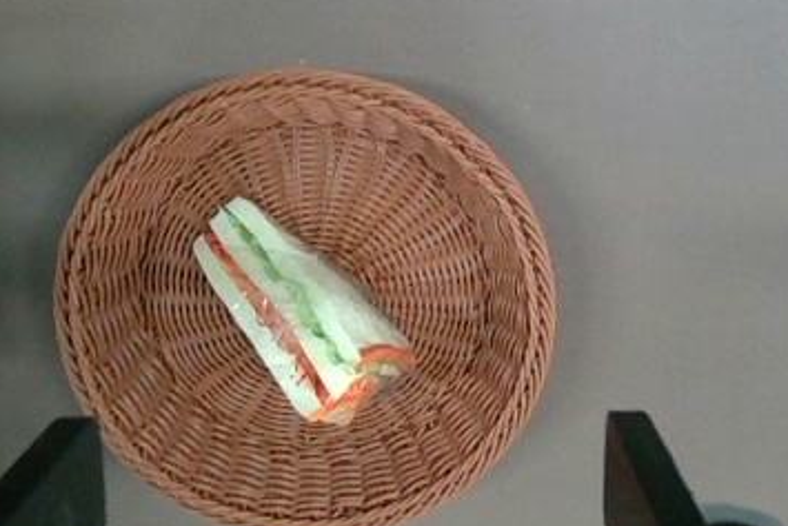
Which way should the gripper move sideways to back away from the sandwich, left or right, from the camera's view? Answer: Right.
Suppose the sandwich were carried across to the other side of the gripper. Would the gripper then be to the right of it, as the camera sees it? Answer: No.
